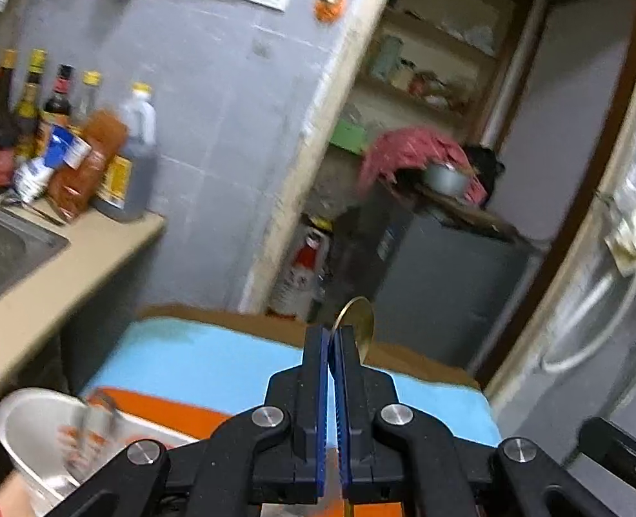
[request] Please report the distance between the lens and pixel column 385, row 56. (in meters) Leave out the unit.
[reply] 1.818
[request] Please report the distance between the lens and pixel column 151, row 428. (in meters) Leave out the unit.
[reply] 0.219
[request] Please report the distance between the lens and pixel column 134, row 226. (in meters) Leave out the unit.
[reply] 0.693
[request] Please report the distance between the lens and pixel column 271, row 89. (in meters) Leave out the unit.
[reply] 0.689
